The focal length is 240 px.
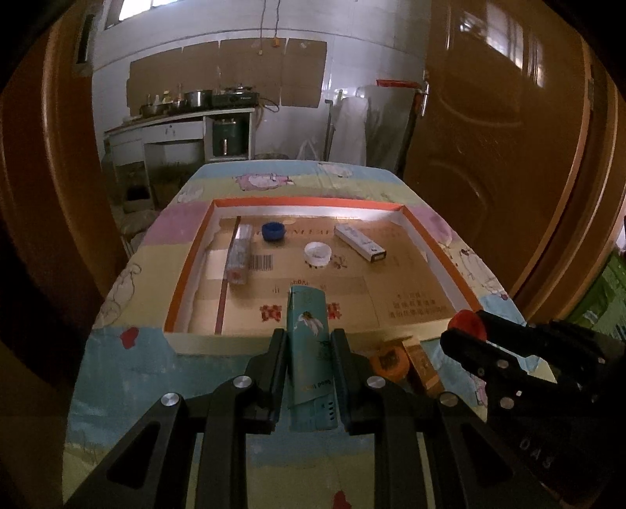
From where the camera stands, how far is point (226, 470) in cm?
4.0

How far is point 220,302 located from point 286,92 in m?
2.058

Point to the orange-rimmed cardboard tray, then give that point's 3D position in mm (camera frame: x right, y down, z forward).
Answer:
(313,204), at (4, -102, 344)

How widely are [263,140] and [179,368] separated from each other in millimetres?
2041

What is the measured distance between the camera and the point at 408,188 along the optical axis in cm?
54.5

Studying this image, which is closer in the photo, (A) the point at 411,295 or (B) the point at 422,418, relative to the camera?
(B) the point at 422,418

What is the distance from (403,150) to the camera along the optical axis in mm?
1096

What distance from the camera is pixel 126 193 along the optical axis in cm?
149.3

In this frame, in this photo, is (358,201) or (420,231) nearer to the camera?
(420,231)

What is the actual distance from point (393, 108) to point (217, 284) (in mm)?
1553

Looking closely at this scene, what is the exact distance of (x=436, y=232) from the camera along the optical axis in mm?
378

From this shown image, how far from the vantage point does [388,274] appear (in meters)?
0.273

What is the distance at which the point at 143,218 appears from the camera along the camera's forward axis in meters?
1.036

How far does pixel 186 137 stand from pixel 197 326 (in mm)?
1655

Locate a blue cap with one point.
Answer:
[273,231]

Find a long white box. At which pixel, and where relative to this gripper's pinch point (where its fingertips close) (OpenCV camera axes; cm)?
(360, 243), offset (6.1, -7.2, 15.8)

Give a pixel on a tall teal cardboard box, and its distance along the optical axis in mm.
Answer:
(307, 325), 123 mm

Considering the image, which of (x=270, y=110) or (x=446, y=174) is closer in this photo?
(x=446, y=174)

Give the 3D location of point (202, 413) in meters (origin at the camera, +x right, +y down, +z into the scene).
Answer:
(-0.036, 0.046, 0.064)

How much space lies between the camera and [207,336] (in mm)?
157

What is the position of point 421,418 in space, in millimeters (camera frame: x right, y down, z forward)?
(36, 47, 62)
